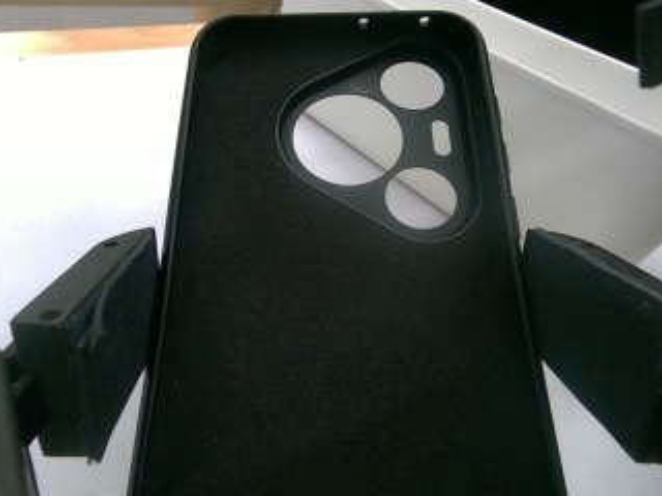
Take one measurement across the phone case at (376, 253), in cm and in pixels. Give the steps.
Actual size ≈ 7.3 cm
Edges: (163, 252), (517, 254)
Size in pixels = √((517 - 163)² + (254 - 252)²) = 354 px
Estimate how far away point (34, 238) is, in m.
0.199
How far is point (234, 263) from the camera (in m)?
0.094
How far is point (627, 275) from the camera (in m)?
0.066
